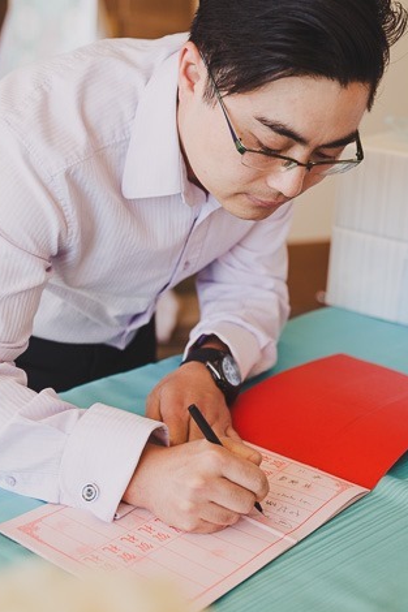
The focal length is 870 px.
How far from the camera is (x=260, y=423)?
1.15m

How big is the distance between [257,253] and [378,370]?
314 mm

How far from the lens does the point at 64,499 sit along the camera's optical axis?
0.94m

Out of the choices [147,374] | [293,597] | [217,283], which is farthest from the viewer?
[217,283]

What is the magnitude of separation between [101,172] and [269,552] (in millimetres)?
563

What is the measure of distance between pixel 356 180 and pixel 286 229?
0.19 meters

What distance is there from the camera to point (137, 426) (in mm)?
966

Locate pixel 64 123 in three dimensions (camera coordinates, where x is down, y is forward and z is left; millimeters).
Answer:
(-237, 1139, 181)

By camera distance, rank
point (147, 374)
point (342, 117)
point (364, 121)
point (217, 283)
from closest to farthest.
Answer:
point (342, 117)
point (147, 374)
point (217, 283)
point (364, 121)

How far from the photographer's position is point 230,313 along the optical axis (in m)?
1.41

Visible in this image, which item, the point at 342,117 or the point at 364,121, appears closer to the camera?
the point at 342,117

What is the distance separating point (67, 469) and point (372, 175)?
35.9 inches

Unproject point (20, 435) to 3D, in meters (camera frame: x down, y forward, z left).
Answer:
(0.15, 0.98, 0.21)

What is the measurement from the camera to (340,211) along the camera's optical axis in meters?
1.65

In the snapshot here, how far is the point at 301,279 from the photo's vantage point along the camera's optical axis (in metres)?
3.78

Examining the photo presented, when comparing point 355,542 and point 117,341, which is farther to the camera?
point 117,341

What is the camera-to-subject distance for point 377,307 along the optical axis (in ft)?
5.38

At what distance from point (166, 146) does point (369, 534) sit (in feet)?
1.90

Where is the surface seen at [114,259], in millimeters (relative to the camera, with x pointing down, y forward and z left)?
(-68, 1283, 132)

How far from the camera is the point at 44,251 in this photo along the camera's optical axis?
112 centimetres

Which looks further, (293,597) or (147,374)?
(147,374)

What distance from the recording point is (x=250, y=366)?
1310 millimetres

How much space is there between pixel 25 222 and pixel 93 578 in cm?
80
